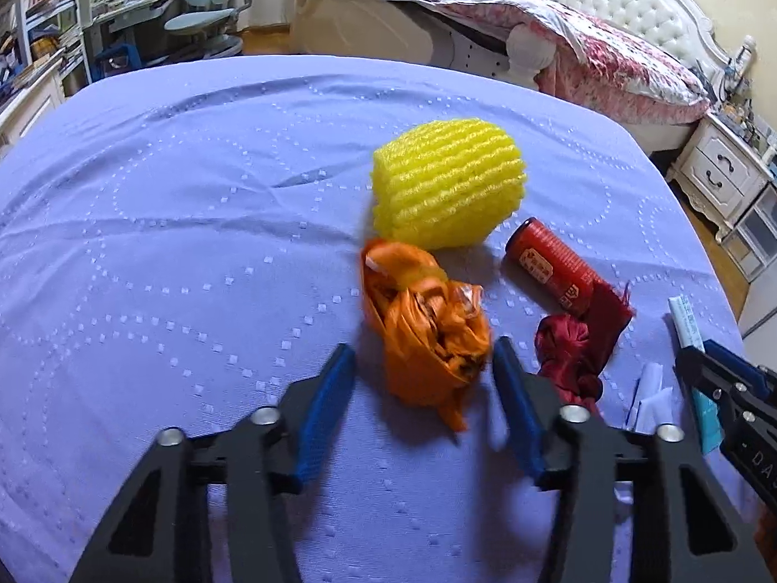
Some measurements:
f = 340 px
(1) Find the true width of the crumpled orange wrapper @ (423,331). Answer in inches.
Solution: 1.4 inches
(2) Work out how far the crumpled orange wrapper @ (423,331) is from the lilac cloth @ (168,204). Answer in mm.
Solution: 159 millimeters
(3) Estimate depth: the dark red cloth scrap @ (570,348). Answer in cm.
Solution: 12.1 centimeters
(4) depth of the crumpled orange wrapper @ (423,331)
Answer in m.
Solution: 0.100 meters
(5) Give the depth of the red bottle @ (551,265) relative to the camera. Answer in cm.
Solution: 14.8 centimeters
